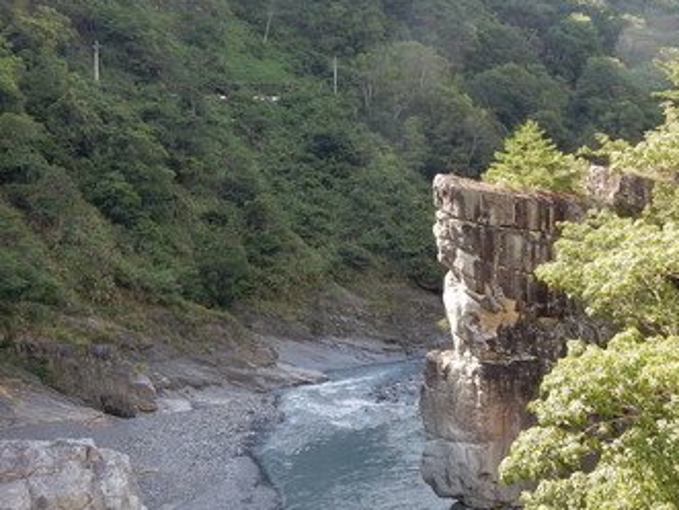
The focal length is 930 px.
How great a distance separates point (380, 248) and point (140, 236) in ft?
58.5

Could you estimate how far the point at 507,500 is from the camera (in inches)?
922

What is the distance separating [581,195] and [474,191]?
3213 millimetres

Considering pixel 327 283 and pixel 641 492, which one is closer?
pixel 641 492

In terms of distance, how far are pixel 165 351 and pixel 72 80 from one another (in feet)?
57.9

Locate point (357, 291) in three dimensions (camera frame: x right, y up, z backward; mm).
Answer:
(1121, -2232, -56170)

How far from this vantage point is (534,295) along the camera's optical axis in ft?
80.1

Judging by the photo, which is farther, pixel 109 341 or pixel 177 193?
pixel 177 193

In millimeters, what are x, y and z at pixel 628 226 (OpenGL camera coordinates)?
(5656, 561, -18110)

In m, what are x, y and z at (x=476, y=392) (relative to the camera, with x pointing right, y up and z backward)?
(3.55, -3.54, -23.92)

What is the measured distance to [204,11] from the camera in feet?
232

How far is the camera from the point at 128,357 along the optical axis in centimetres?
3827

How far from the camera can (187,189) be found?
53.1m

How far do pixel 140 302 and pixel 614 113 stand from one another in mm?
45405

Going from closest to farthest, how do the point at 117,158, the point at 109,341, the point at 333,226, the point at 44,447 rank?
the point at 44,447 → the point at 109,341 → the point at 117,158 → the point at 333,226

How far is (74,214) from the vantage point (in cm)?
4394

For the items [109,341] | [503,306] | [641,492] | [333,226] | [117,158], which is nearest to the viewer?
[641,492]

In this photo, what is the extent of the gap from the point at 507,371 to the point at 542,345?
1258 mm

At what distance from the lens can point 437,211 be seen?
1009 inches

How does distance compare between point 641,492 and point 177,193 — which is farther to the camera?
point 177,193

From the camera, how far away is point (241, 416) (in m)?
35.7

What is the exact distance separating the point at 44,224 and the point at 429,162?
33.2 meters

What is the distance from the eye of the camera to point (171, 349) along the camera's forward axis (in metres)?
41.0
